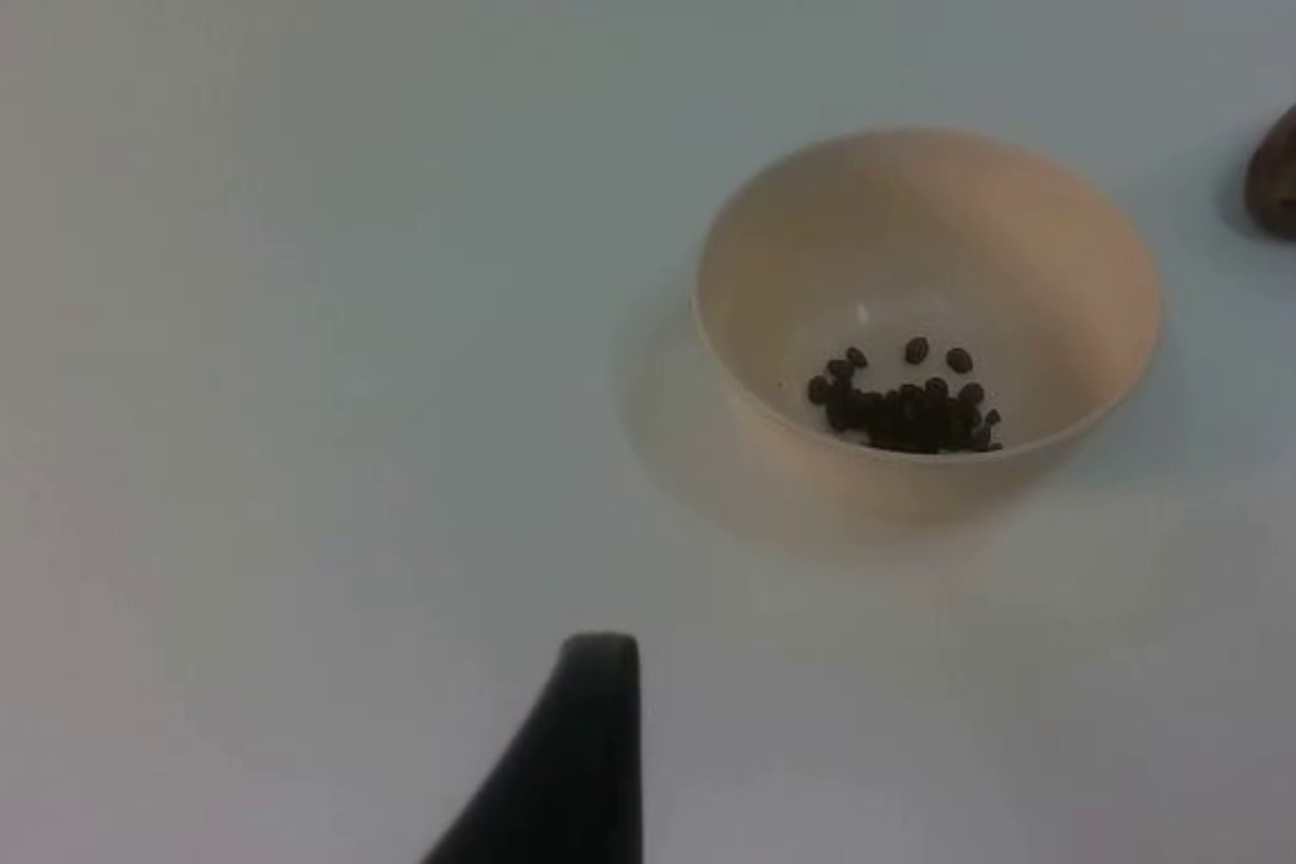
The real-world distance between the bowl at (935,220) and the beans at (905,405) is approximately 69 mm.
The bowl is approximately 145 mm in width.
